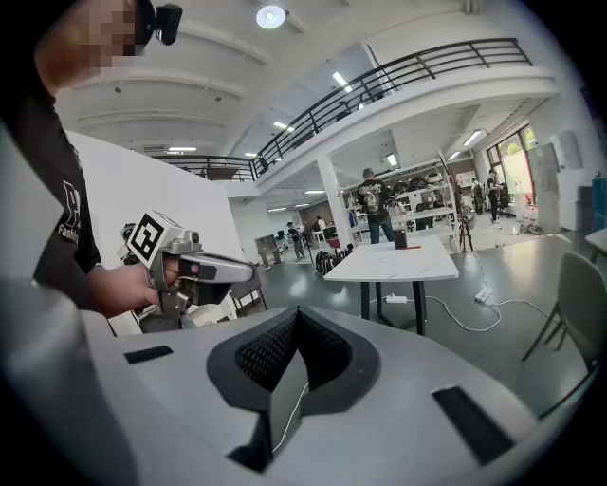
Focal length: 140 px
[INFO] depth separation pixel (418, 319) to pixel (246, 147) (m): 5.6
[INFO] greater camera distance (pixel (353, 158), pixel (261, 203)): pixel (261, 203)
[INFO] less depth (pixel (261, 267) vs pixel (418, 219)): pixel (418, 219)
